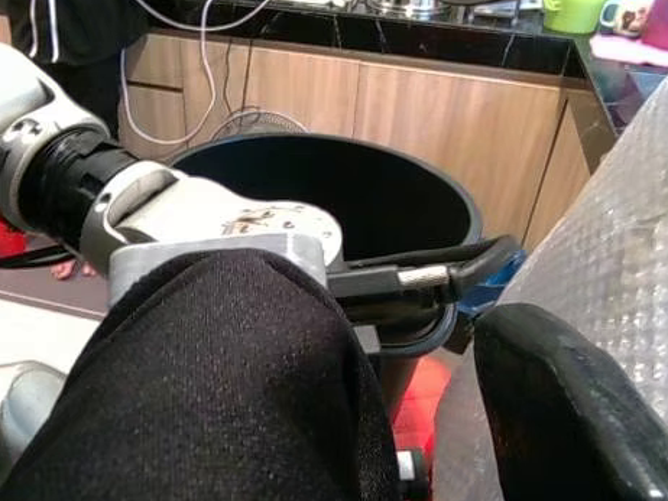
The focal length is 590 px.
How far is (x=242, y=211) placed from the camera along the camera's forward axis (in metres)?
0.218

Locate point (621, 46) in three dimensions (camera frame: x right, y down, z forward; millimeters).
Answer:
(536, -382, 1106)

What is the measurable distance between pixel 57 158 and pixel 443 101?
1.050m

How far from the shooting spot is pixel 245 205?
223 millimetres

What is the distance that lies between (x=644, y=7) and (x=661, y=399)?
1169 mm

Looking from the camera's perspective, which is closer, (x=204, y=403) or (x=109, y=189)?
(x=204, y=403)

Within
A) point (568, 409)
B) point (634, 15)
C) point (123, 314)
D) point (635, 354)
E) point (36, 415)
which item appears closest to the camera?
point (568, 409)

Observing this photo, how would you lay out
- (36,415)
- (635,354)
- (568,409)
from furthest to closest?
(36,415) > (635,354) > (568,409)

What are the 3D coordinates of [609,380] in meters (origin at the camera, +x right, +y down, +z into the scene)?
(0.033, 0.016, 0.071)

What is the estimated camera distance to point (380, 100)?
1.234 meters

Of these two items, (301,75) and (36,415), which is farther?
(301,75)

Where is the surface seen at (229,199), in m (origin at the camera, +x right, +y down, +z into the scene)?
(-0.041, -0.019, 0.226)

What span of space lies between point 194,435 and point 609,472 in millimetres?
48

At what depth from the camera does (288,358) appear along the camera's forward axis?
0.307 ft

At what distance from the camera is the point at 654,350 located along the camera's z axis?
188 mm

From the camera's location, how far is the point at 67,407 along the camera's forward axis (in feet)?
0.275

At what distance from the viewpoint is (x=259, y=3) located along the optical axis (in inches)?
47.29

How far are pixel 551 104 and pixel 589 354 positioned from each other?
1.186m

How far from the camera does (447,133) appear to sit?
1237 mm

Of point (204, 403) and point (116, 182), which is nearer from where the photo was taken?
point (204, 403)

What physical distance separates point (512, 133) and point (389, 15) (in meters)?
0.345

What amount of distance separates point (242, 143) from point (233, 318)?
0.520m

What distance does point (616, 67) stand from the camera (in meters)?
1.055
